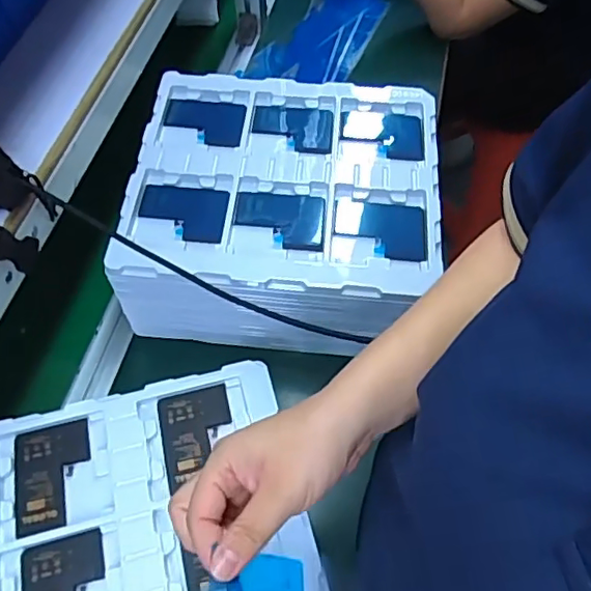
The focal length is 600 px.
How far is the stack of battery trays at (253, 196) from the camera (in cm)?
68.3
